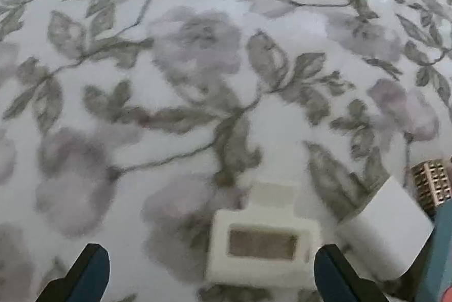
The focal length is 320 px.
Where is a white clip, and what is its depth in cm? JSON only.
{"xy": [260, 244], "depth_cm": 15.3}
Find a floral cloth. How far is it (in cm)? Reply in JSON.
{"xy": [141, 40], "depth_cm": 20.1}
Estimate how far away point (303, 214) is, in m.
0.167
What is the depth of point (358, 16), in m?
0.229
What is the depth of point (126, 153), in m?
0.172
